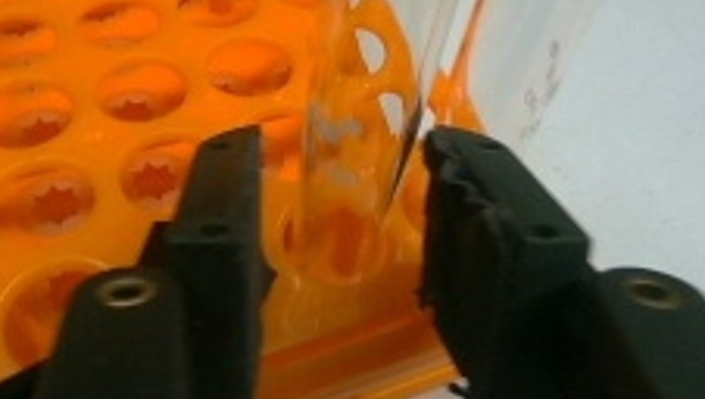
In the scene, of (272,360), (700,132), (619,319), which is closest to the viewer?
(619,319)

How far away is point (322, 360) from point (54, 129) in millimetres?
71

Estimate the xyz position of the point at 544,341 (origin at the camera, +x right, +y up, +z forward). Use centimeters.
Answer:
(2.2, -1.6, 8.1)

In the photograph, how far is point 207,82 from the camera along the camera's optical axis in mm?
135

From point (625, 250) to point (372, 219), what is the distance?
0.11 m

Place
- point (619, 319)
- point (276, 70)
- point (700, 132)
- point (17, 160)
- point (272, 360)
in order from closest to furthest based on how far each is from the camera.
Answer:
point (619, 319) → point (272, 360) → point (17, 160) → point (276, 70) → point (700, 132)

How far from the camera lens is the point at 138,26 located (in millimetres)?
144

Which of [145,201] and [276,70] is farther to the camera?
[276,70]

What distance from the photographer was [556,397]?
8.4 cm

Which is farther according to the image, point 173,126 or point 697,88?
point 697,88

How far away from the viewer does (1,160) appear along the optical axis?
116mm

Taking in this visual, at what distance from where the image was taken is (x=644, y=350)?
0.214 ft

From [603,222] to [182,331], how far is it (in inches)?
5.81

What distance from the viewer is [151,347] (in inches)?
2.45

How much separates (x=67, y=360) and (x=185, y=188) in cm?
2.8

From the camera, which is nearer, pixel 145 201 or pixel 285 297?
pixel 285 297

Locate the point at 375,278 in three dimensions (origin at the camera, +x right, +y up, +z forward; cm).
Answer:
(0.3, -1.2, 10.1)

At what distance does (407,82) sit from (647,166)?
149mm

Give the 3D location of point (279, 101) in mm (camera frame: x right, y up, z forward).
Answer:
(-15, 20, 135)

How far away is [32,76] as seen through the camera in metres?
0.13

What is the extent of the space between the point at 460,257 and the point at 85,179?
0.225 feet

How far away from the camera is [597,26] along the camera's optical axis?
242 millimetres

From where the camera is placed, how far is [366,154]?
8.3 cm
